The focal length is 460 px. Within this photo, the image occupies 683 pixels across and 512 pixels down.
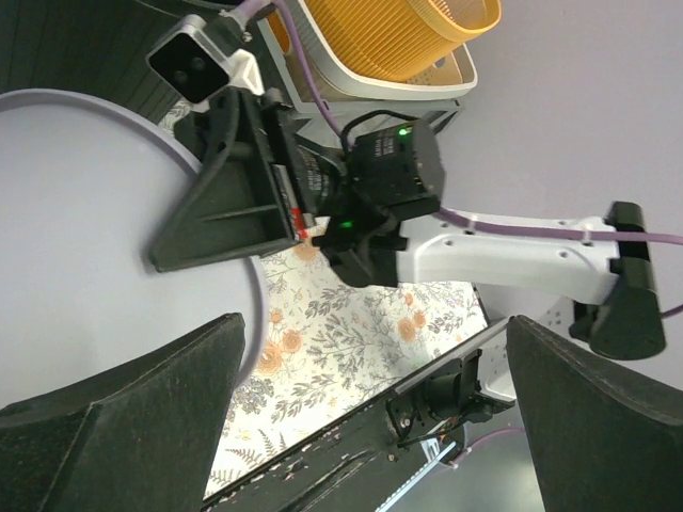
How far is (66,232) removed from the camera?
20.2 centimetres

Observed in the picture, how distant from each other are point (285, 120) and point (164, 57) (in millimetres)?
87

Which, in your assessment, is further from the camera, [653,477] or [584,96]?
[584,96]

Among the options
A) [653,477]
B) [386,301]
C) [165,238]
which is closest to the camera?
[653,477]

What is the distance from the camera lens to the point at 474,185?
0.926 metres

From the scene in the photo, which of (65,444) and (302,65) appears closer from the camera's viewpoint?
(65,444)

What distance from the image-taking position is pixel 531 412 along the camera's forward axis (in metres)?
0.119

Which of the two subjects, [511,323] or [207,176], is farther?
[207,176]

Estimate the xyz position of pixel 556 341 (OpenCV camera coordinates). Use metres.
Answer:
(0.054, 0.021, 0.109)

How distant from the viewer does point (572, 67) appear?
2.486 ft

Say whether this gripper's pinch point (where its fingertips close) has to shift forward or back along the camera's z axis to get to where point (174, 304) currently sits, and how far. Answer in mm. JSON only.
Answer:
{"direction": "forward", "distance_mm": 80}

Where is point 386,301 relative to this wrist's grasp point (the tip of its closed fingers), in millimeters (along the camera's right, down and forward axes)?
(63, 52, 583)

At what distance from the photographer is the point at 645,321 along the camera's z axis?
35.2 centimetres

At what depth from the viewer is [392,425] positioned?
648mm

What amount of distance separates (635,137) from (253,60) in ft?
2.226

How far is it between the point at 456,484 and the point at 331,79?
1.994 ft

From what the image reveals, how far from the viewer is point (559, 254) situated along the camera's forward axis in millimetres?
357

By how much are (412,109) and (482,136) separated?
0.275 m

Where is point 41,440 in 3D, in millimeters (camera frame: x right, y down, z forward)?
(-40, 25, 64)

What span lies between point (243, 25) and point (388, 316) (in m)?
0.507

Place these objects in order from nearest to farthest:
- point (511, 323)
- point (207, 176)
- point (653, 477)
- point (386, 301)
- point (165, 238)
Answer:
point (653, 477)
point (511, 323)
point (165, 238)
point (207, 176)
point (386, 301)

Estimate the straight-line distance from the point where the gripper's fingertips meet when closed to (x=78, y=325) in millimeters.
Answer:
124

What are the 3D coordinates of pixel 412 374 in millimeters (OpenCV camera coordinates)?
(113, 187, 711)

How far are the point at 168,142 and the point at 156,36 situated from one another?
128 mm

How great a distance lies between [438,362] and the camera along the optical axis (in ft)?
2.490

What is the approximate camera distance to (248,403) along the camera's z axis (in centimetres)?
53.1

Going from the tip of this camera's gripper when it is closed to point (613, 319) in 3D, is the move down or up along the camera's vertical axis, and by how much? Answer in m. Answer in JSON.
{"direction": "down", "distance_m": 0.032}
